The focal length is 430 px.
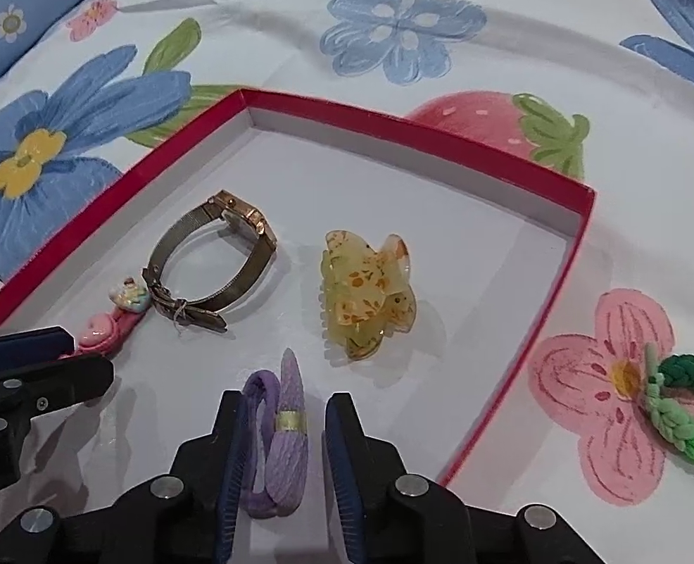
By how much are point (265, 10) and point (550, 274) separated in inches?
11.16

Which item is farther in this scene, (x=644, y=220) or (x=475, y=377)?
(x=644, y=220)

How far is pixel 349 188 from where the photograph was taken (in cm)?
21.0

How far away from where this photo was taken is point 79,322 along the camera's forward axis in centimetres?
18.0

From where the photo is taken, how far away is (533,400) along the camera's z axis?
0.136m

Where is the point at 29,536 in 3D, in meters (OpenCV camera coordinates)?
(-0.053, 0.045, 0.050)

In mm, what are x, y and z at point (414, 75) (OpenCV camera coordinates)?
(47, -130, 252)

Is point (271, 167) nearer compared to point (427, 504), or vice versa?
point (427, 504)

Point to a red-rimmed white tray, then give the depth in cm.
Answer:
[552,260], 16.7 cm

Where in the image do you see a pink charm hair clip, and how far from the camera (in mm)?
(112,327), 170 mm

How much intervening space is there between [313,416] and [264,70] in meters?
0.240

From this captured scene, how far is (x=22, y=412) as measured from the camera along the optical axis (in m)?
0.101

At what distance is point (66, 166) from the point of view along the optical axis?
248 millimetres

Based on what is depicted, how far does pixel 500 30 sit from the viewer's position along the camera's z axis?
233 millimetres

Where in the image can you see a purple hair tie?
(281, 436)

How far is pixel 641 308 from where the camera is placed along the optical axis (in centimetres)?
14.8

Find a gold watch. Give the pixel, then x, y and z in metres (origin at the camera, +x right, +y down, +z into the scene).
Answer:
(214, 267), at (-0.060, -0.007, 0.191)

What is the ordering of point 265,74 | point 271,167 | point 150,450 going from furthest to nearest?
point 265,74 > point 271,167 > point 150,450

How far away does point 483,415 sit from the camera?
13.5 cm

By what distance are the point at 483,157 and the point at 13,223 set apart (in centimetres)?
28.9

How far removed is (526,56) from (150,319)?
0.261 m
